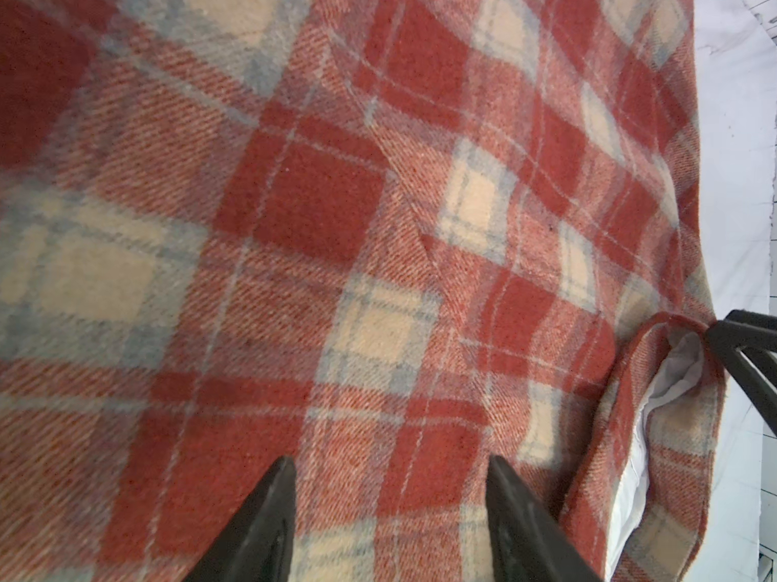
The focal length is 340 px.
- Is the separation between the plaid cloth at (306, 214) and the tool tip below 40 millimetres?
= No.
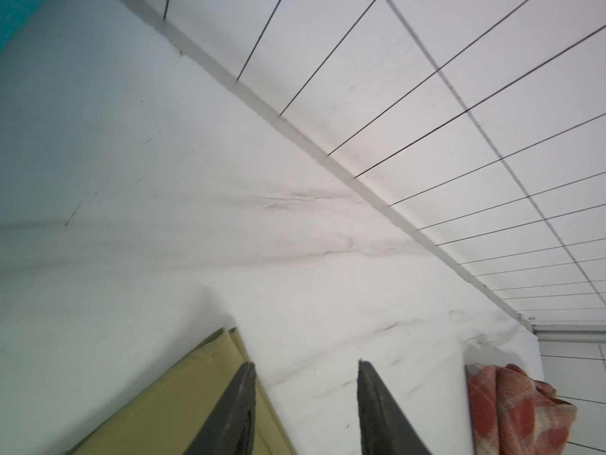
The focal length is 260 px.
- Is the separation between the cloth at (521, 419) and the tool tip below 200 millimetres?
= No.
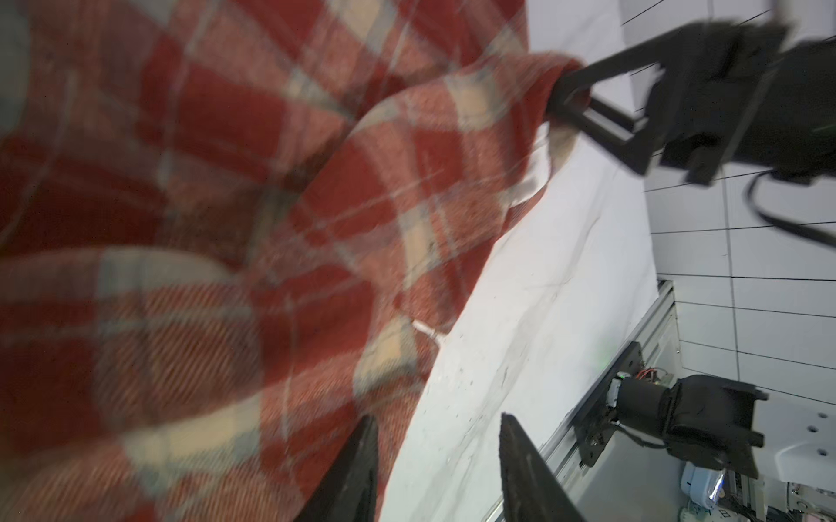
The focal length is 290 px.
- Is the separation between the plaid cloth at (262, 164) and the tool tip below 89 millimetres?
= No.
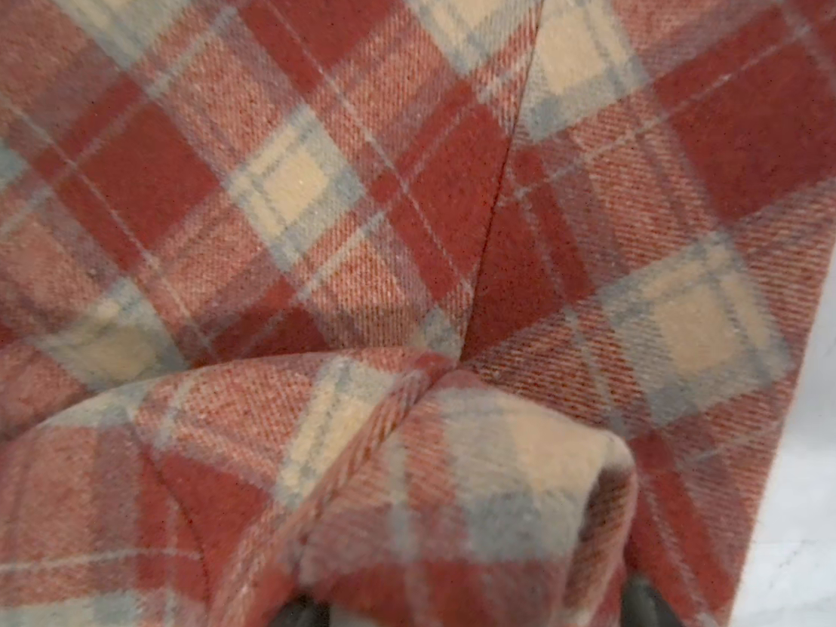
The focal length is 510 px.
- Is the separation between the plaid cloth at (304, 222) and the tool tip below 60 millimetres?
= No.
